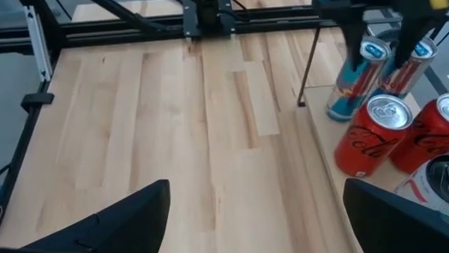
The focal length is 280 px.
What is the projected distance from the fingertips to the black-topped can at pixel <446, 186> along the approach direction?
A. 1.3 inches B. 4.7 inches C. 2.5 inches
B
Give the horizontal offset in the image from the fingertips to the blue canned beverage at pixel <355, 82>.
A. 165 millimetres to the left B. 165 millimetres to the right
B
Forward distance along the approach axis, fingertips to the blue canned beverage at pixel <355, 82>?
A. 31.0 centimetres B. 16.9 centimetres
A
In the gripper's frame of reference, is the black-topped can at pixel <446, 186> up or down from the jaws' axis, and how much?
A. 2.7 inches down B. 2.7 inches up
A
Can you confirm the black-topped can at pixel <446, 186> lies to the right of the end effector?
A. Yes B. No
A
